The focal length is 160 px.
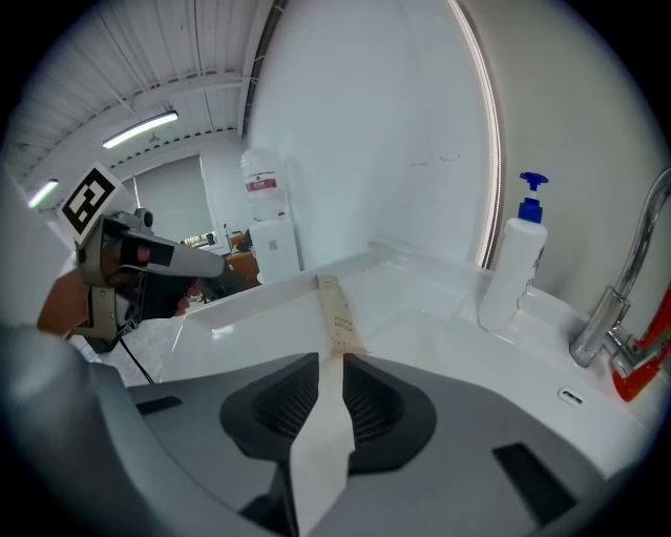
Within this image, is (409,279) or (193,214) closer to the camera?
(409,279)

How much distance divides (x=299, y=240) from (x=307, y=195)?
1.181ft

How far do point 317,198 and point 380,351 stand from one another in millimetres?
695

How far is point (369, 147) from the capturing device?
38.0 cm

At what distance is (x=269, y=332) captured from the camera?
21.5 centimetres

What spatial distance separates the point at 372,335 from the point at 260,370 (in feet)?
0.550

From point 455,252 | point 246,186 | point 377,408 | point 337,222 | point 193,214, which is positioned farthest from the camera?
point 193,214

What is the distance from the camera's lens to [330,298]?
0.877ft

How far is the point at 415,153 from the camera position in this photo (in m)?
0.284

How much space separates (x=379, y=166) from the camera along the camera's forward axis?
376mm

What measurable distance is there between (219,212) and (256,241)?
8.841ft

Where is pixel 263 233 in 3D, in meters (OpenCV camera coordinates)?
(-0.463, -0.223, 0.957)

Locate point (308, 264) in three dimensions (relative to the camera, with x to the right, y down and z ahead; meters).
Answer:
(-0.187, -0.029, 1.076)

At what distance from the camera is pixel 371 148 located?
1.232ft

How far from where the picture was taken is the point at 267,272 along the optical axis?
1.051m

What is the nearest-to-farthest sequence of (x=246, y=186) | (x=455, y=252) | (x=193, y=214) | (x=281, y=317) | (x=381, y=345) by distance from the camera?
1. (x=381, y=345)
2. (x=281, y=317)
3. (x=455, y=252)
4. (x=246, y=186)
5. (x=193, y=214)

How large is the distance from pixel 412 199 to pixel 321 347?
1.171 feet

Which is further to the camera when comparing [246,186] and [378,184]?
[246,186]

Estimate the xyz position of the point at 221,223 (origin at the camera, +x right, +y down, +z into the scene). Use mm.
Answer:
(-2317, -923, 2764)

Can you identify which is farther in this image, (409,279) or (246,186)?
(246,186)

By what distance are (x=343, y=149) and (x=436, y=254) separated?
44.2cm

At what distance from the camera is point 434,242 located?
32.0 cm

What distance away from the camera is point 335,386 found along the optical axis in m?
0.139
